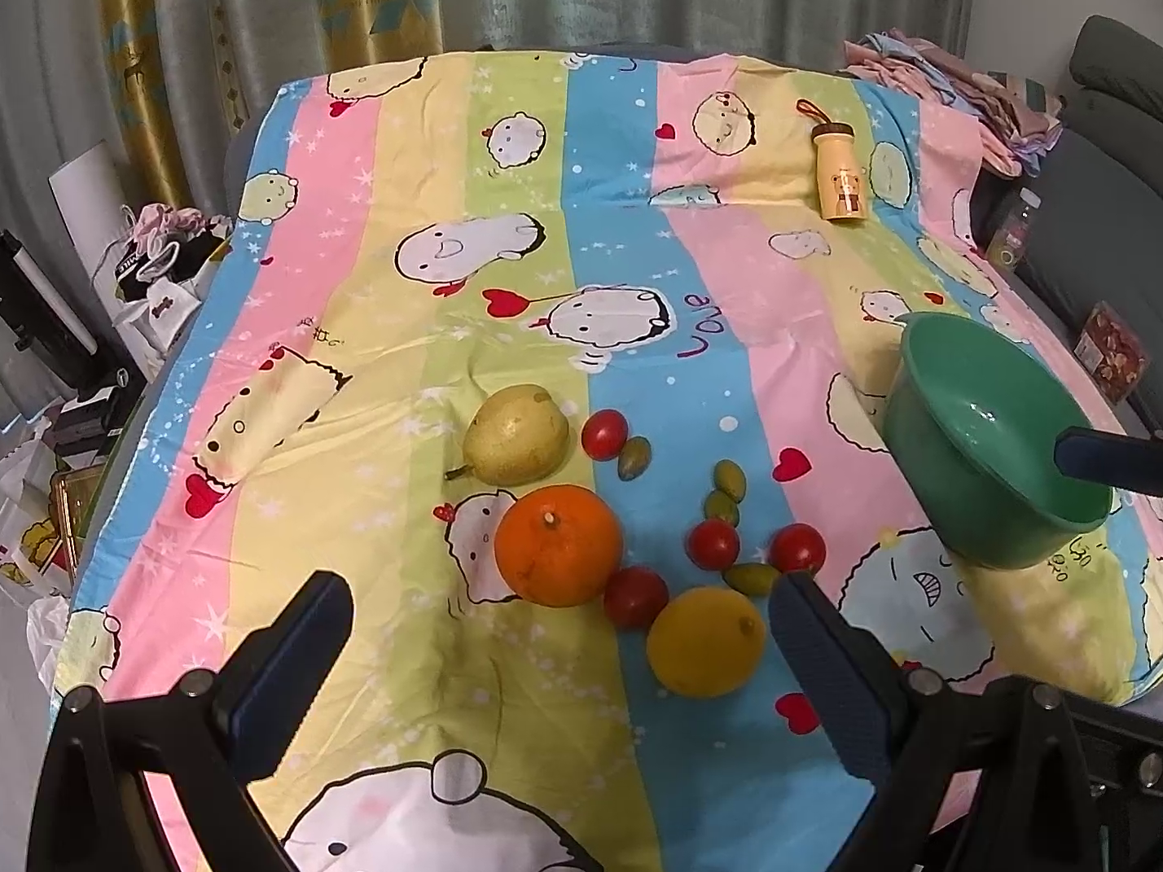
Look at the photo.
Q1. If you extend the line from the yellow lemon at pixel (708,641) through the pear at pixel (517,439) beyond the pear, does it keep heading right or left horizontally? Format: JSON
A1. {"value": "left"}

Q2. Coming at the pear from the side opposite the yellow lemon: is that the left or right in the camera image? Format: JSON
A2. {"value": "left"}

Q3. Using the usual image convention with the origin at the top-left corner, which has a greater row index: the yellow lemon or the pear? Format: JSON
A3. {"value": "the yellow lemon"}

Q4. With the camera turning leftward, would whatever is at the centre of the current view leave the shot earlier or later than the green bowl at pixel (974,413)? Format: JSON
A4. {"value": "later"}

